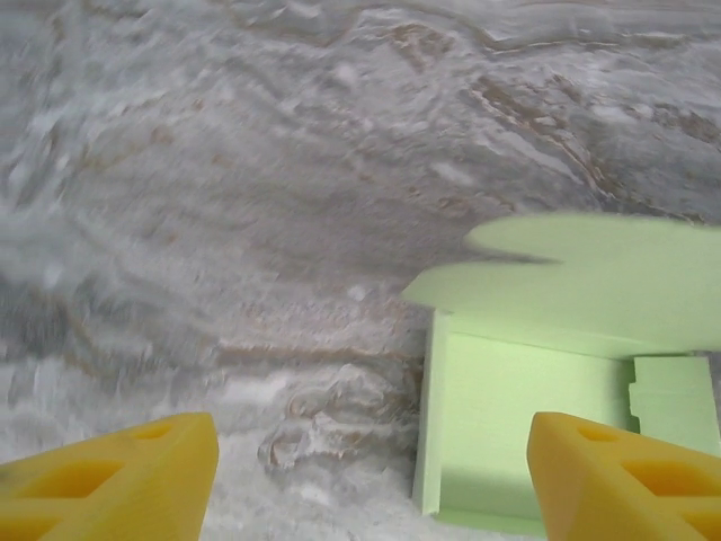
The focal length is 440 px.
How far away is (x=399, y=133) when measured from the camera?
32.2 centimetres

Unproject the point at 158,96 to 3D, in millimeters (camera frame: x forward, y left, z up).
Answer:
(303, 144, 121)

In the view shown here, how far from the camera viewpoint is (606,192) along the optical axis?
332 mm

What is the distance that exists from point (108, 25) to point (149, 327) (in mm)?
228

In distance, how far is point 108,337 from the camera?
0.248m

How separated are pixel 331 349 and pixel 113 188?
0.171 metres

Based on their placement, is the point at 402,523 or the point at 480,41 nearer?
the point at 402,523

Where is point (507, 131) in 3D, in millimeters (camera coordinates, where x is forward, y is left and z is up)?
(337, -108, 107)

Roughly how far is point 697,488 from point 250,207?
0.865ft

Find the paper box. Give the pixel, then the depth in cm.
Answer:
(496,411), 26.6 cm

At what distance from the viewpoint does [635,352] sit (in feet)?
0.884

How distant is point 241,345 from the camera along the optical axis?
0.844 ft

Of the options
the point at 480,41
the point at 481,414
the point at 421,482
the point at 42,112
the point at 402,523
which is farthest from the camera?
the point at 480,41

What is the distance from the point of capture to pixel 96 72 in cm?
30.2

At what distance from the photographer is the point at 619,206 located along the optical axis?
0.329 metres

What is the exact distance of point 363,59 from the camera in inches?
13.38

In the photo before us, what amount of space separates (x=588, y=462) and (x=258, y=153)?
0.910 feet

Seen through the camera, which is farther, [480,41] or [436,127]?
[480,41]
